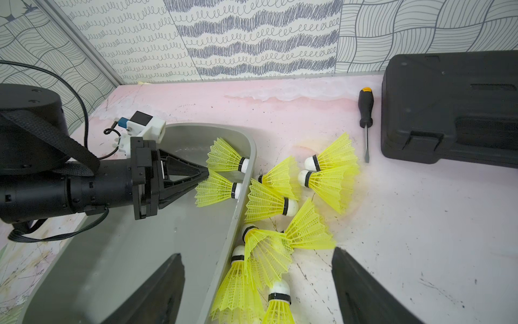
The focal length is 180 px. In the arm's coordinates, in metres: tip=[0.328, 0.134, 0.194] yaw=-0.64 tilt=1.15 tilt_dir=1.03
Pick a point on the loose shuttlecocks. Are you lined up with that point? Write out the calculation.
Loose shuttlecocks: pixel (279, 202)
Where the gripper would land if it went straight down: (285, 291)
Gap right in the picture: about 0.002 m
Gap up in the picture: about 0.100 m
Picture right, in the arm's axes = (cos(yaw), sin(yaw)) = (cos(-0.64), sin(-0.64)) = (0.802, -0.597)
Picture up, in the arm's axes = (-sin(yaw), cos(yaw)) = (0.597, 0.802)
Move = gap right * picture right + gap up * picture up = 0.002 * (0.802, -0.597) + 0.100 * (0.597, 0.802) = (0.061, 0.079) m
Goal = tip + move = (0.328, 0.134) + (0.061, 0.079) = (0.389, 0.213) m
Distance to move = sqrt(0.061^2 + 0.079^2) = 0.100 m
Lined up (within 0.02 m)? 0.100 >= 0.02, so no
